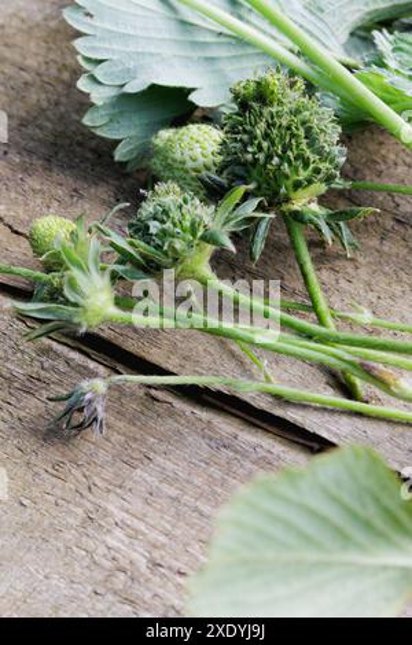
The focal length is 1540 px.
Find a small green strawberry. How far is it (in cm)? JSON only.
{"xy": [187, 155], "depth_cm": 29.3}
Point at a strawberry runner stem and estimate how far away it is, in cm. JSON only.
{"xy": [316, 290], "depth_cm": 27.7}
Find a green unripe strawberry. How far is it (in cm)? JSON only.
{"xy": [280, 140], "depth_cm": 27.4}
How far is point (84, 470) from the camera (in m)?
0.26
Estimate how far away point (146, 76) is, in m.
0.32
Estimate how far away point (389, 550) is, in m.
0.21
